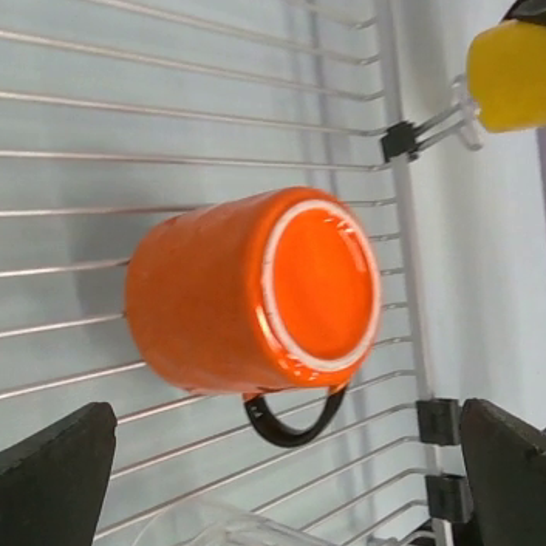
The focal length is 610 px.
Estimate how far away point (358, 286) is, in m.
0.26
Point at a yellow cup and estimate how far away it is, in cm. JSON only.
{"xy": [526, 78], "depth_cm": 45.1}
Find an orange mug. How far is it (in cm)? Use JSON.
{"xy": [254, 291], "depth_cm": 22.0}
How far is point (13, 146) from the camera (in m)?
0.28
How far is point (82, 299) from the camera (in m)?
0.30
